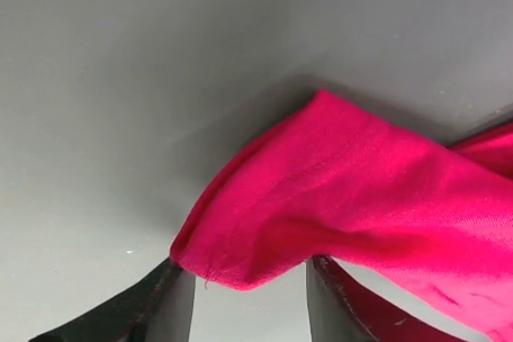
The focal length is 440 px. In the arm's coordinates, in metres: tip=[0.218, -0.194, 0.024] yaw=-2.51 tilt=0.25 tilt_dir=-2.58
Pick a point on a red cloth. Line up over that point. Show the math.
Red cloth: at (482, 225)
Going straight down, the gripper lands at: (247, 248)
Offset right in the image ≈ 0.077 m
Offset up in the image ≈ 0.007 m
Image right, in the arm's axes = (cos(yaw), sin(yaw)) = (cos(-2.51), sin(-2.51)) = (-0.807, -0.590)
Image up, in the arm's axes = (-sin(yaw), cos(yaw)) = (0.590, -0.807)
Move = offset right × image right + offset up × image up = 0.077 × (-0.807, -0.590) + 0.007 × (0.590, -0.807) = (-0.058, -0.051) m
Goal = tip + move = (0.218, -0.194) + (-0.058, -0.051) = (0.160, -0.245) m
Distance to move = √((-0.058)² + (-0.051)²) = 0.077 m
Already lined up (within 0.02 m)? 0.077 ≥ 0.02, so no
